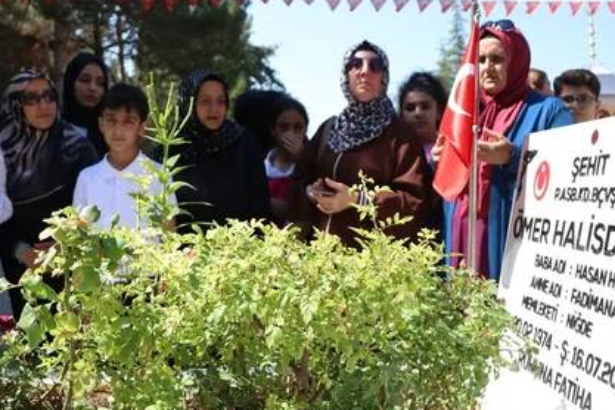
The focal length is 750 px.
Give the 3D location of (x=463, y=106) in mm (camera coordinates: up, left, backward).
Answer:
(403, -642, -3057)

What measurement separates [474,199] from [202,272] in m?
1.43

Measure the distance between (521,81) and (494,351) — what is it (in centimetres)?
154

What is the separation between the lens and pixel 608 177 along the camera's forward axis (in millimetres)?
2249

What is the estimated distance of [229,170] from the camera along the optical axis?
12.3 feet

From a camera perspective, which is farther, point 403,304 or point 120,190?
point 120,190

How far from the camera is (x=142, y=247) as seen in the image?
1.90 meters

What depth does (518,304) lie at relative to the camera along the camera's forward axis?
2739mm

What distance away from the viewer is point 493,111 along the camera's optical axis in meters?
3.26

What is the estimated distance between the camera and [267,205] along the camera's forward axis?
385 centimetres

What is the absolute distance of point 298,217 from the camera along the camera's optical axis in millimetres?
4033

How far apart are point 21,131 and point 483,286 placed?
2737mm

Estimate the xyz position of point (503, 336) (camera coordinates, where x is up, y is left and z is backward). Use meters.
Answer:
(-0.38, -0.57, -2.15)

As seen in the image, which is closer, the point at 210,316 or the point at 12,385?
the point at 210,316

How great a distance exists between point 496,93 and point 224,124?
4.57ft

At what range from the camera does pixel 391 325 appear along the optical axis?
73.3 inches

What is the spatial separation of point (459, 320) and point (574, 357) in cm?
47

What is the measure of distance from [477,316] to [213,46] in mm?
15789

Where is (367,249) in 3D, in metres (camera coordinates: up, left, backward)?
(-0.12, -0.16, -1.98)

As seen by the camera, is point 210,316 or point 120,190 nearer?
point 210,316

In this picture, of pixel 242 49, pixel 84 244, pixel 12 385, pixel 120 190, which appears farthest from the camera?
pixel 242 49

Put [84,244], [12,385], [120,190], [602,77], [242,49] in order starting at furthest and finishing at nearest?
[242,49], [602,77], [120,190], [12,385], [84,244]

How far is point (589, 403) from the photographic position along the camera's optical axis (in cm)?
215
